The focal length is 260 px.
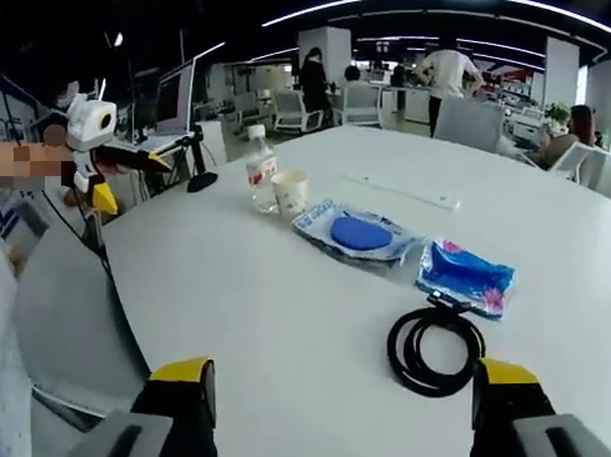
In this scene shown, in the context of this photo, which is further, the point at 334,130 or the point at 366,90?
the point at 366,90

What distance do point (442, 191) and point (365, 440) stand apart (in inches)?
21.81

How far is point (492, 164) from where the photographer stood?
728 millimetres

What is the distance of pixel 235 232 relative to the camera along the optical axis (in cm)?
49.9

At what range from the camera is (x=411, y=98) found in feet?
15.21

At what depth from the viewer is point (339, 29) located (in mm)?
4849

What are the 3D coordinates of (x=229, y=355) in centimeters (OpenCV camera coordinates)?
(-9.3, 14.5, 27.3)

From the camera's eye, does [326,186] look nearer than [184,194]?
Yes

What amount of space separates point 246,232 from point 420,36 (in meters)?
6.04

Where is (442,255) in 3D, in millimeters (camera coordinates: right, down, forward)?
(189, 36, 329)

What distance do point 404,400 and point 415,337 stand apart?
7.8 cm

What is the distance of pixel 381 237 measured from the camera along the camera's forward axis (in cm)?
41.5

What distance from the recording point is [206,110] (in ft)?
16.46

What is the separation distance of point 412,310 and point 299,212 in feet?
0.92

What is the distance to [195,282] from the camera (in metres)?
0.39

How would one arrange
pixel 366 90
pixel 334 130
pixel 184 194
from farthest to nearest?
pixel 366 90
pixel 334 130
pixel 184 194

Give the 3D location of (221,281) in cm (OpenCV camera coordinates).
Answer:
(-12.9, 7.9, 38.4)

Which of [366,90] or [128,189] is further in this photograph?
[366,90]

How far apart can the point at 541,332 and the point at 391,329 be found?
0.692 feet

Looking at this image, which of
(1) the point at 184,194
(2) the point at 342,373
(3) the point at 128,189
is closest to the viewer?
(2) the point at 342,373

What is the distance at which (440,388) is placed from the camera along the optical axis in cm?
19.7

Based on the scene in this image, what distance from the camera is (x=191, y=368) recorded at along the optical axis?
0.299ft

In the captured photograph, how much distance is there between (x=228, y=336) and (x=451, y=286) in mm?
298
